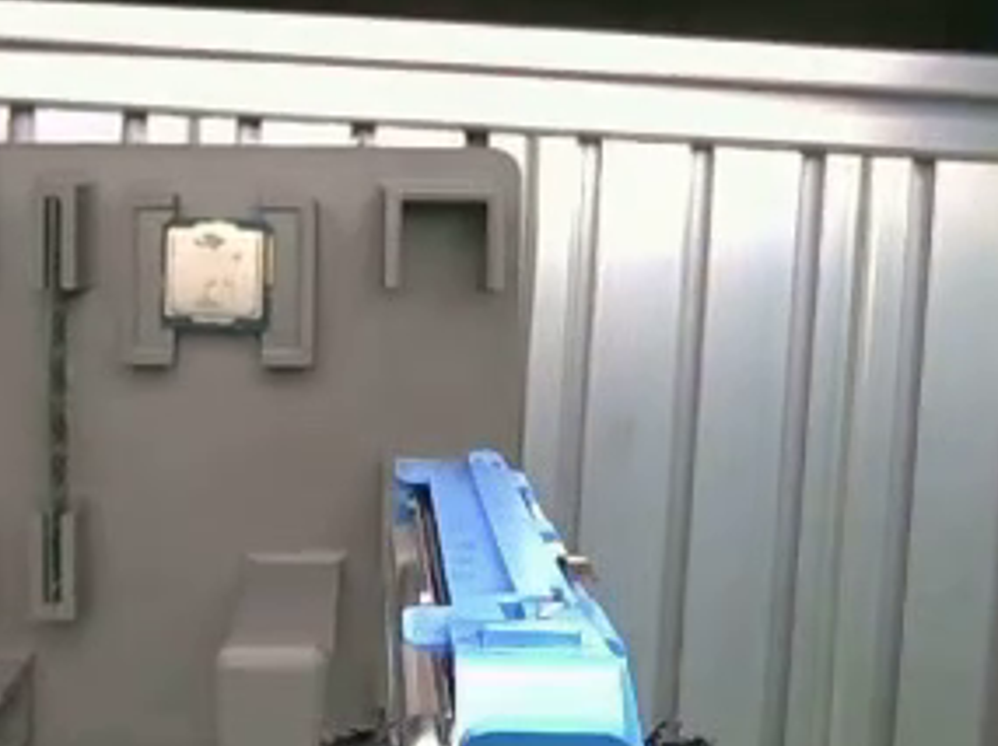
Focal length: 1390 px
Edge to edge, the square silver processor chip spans 3 centimeters.
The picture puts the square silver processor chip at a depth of 46 centimeters.
